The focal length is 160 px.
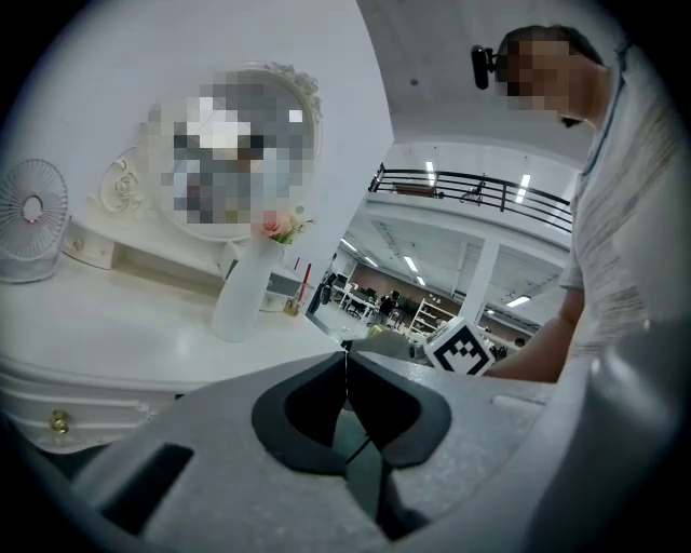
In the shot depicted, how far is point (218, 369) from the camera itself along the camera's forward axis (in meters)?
0.21

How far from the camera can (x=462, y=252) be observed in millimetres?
2964

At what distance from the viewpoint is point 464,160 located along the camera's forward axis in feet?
9.46

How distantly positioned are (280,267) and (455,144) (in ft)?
16.24

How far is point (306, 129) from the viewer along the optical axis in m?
0.52

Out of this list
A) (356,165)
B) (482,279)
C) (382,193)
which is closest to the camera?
(356,165)

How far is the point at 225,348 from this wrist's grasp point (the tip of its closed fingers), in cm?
30.9

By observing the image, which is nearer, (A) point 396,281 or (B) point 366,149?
(B) point 366,149

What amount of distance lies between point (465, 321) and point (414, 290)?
16.492 feet

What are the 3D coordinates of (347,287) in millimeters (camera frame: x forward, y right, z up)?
(4700, 39, -435)

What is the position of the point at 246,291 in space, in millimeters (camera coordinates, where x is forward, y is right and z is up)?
(301, -202, -37)

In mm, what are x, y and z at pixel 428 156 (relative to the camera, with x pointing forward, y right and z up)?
(3357, 2096, 2983)

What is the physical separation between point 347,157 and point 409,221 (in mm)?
2509

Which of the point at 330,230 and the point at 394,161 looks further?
the point at 394,161

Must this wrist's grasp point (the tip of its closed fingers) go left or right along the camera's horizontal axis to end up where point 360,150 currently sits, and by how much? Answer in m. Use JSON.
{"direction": "right", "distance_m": 0.072}

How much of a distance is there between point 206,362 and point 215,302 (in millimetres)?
239

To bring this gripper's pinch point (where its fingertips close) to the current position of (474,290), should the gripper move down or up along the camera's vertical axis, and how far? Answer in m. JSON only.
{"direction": "down", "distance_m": 0.186}

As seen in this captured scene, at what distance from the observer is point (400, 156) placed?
369.6 cm

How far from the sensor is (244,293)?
299 millimetres

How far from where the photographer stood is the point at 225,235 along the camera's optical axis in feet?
1.47

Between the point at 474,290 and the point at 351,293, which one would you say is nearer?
the point at 474,290

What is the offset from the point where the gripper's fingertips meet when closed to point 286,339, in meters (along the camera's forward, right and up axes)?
(0.322, -0.177, -0.139)

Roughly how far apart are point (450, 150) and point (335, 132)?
14.101 ft

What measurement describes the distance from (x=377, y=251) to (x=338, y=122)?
4.17 m

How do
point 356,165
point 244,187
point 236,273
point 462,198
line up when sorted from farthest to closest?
point 462,198 > point 356,165 > point 244,187 > point 236,273

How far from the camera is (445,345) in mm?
153

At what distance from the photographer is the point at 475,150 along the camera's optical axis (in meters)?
2.68
